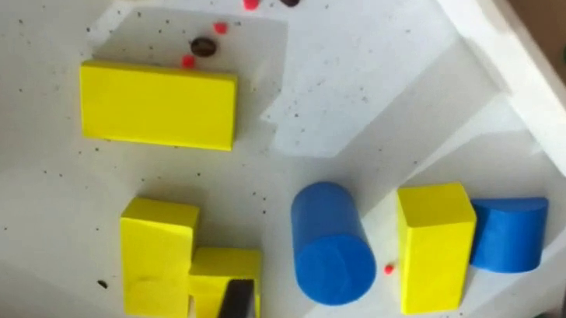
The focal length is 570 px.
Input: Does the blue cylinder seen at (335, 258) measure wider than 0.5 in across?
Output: yes
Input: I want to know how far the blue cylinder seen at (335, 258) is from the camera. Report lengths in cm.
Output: 20.2
